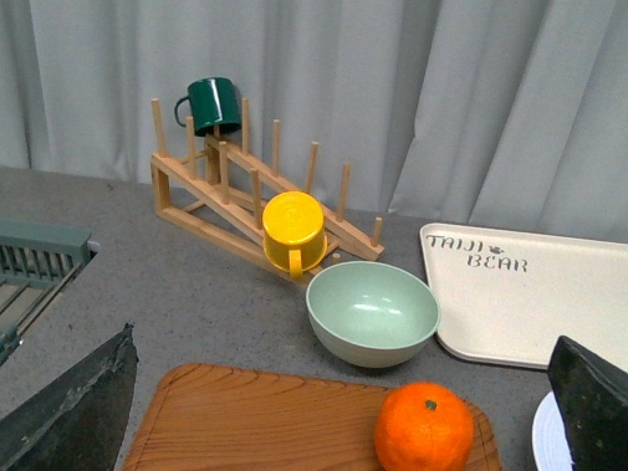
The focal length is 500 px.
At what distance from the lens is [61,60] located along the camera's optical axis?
721 millimetres

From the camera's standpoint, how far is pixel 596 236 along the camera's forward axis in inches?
30.06

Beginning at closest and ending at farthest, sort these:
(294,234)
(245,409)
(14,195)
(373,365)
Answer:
1. (245,409)
2. (373,365)
3. (294,234)
4. (14,195)

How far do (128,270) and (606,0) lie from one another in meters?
0.652

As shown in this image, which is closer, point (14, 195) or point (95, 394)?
point (95, 394)

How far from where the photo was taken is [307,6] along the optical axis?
0.648m

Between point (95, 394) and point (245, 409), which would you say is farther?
point (245, 409)

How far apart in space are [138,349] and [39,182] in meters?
0.455

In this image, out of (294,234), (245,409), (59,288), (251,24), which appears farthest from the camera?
(251,24)

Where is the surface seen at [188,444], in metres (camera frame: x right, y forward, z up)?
(-0.102, 0.392, -0.170)

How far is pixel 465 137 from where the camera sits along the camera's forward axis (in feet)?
2.345

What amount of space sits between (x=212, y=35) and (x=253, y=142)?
15.6 centimetres

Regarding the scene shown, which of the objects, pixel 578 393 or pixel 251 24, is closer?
pixel 578 393

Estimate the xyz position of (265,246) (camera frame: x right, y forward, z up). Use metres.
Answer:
(-0.056, 0.568, -0.013)

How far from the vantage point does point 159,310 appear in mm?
548

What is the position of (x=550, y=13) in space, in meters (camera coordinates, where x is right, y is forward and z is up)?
(0.279, 0.608, 0.263)

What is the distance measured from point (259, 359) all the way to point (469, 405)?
0.206 metres

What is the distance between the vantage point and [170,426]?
40.4 cm

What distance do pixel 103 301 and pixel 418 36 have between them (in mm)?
515

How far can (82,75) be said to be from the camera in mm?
733

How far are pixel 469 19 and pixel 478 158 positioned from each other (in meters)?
0.194

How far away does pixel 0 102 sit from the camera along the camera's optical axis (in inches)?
30.35

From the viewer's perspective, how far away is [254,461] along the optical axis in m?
0.385
